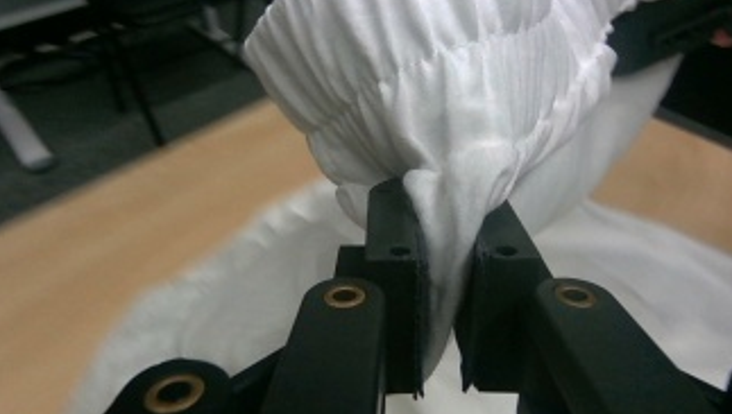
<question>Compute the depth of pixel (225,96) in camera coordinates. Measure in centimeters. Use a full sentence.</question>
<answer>Relative to the camera, pixel (225,96) sits at a depth of 169.6 centimeters.</answer>
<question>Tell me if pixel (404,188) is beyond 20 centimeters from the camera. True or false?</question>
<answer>False</answer>
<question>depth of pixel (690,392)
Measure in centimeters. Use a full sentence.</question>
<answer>The estimated depth of pixel (690,392) from the camera is 5.3 centimeters.</answer>
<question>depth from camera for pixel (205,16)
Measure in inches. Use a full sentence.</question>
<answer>Relative to the camera, pixel (205,16) sits at a depth of 76.1 inches.</answer>
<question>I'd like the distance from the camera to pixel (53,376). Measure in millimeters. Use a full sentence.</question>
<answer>Pixel (53,376) is at a depth of 319 millimeters.</answer>
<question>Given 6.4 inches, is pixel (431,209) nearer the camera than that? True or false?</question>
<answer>True</answer>
